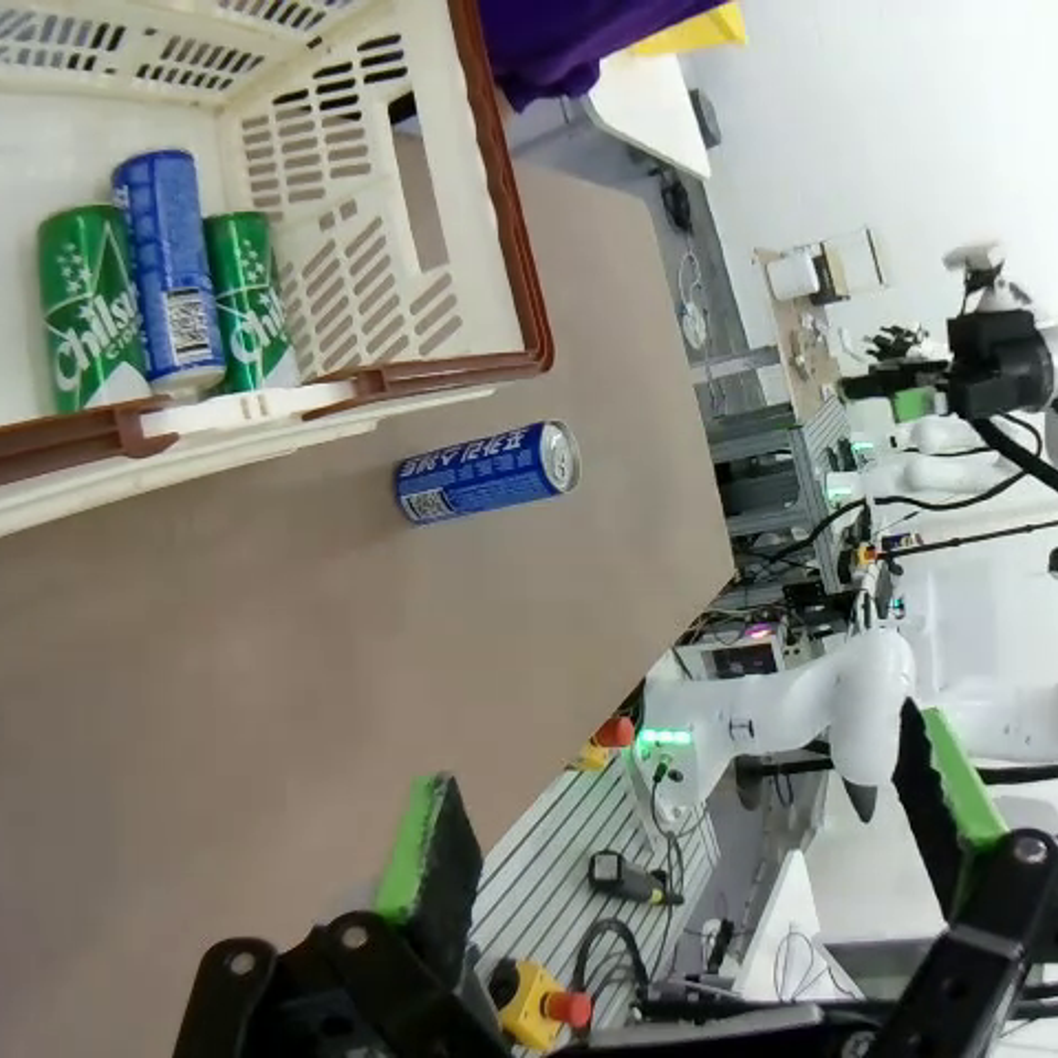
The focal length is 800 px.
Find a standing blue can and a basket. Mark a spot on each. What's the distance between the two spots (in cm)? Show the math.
Standing blue can: at (488, 468), depth ≈ 53.6 cm
Basket: at (488, 265), depth ≈ 38.1 cm
Offset across the image ≈ 9.2 cm
Depth offset = 53.6 − 38.1 = 15.5 cm
Straight-line distance = √(offset across the image² + depth offset²) = √(9.2² + 15.5²) = 18.0 cm
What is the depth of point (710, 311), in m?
4.195
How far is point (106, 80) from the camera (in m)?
0.330
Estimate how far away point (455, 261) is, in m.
0.388
